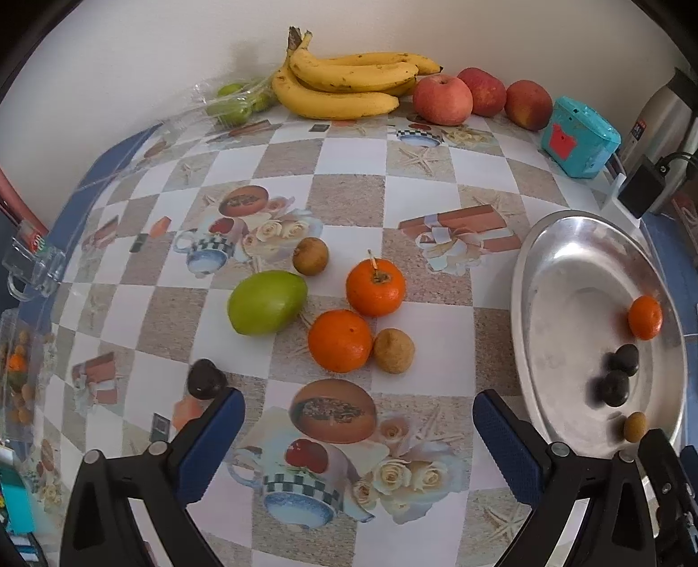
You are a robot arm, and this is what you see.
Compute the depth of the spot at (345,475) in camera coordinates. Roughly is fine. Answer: Depth: 5 inches.
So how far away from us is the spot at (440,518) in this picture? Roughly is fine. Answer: Looks like 4 inches.
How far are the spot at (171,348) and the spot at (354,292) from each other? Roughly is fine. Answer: ~6 inches
